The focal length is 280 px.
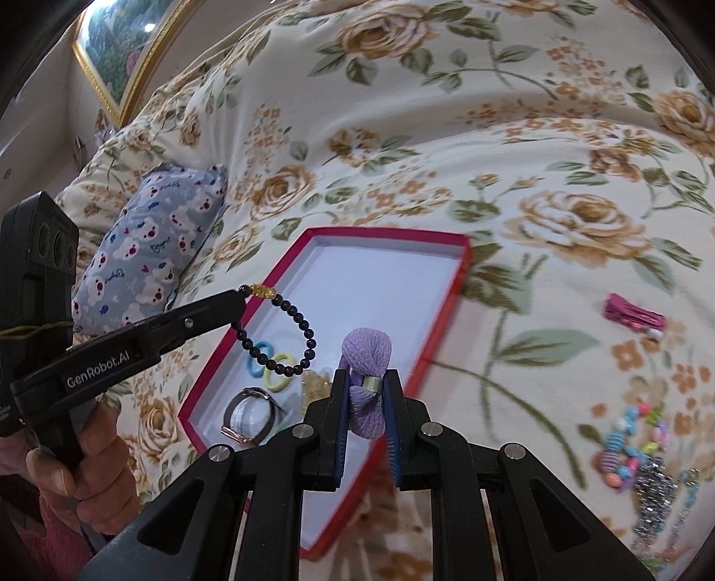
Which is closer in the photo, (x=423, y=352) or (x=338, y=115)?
(x=423, y=352)

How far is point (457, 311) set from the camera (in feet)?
0.725

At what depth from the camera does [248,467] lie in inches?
2.50

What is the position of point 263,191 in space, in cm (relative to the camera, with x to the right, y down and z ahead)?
(-22.3, -25.8, 55.3)

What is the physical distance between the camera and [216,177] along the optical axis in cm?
64.0

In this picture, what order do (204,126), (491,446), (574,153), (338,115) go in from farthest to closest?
(204,126) → (338,115) → (574,153) → (491,446)

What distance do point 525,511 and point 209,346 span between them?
1.385 feet

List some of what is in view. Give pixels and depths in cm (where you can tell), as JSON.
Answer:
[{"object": "purple hair tie", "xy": [366, 357]}, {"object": "watch", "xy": [250, 416], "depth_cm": 23.4}, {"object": "quilt", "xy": [447, 156], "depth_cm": 36.1}, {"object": "dark bead bracelet", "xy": [286, 339]}, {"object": "pink clip", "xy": [632, 313]}, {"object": "red box", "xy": [464, 268], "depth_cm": 22.4}]

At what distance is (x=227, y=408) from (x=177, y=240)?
1.757 ft

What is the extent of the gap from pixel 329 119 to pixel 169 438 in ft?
2.031

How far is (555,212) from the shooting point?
0.219 m

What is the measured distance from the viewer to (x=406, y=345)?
0.717ft

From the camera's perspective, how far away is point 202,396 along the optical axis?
0.261m

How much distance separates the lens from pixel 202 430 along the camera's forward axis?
0.247m

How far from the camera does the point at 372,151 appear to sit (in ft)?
1.473

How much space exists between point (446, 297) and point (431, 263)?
0.233ft

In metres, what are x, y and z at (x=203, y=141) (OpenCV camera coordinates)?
(-0.457, -0.473, 0.585)

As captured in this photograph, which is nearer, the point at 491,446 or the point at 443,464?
the point at 443,464
